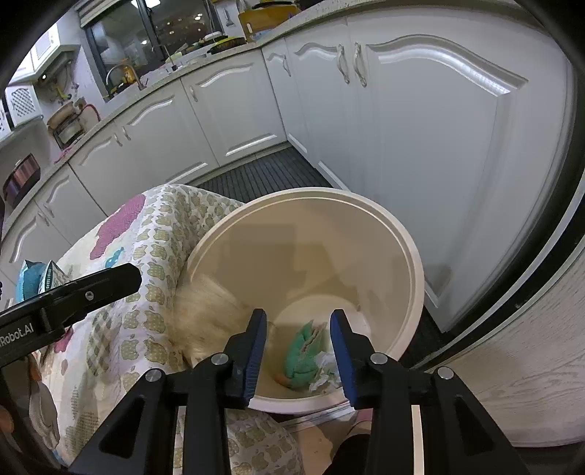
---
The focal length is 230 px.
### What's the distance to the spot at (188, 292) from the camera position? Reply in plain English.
The camera sees the spot at (188, 292) at a depth of 22.1 cm.

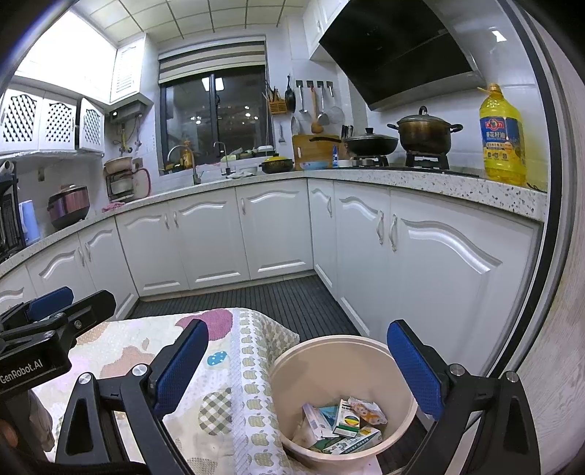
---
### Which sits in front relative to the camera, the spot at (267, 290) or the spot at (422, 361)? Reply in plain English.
Depth-wise, of the spot at (267, 290) and the spot at (422, 361), the nearer is the spot at (422, 361).

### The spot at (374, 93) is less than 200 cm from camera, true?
Yes.

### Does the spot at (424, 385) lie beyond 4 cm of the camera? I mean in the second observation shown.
Yes.

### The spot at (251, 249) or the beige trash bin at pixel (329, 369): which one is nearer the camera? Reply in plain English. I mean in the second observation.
From the camera's viewpoint, the closer of the spot at (251, 249) and the beige trash bin at pixel (329, 369) is the beige trash bin at pixel (329, 369).

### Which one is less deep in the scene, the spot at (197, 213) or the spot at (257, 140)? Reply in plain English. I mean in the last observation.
Between the spot at (197, 213) and the spot at (257, 140), the lens is nearest to the spot at (197, 213).

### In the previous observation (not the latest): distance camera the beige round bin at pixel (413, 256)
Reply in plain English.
Seen from the camera, the beige round bin at pixel (413, 256) lies at a depth of 19.6 cm.

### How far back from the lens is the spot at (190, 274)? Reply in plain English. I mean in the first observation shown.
The distance from the camera to the spot at (190, 274) comes out to 24.6 cm.

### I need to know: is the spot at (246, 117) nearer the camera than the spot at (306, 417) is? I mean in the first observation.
No.

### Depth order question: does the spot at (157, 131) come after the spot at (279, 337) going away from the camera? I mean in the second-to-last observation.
Yes.

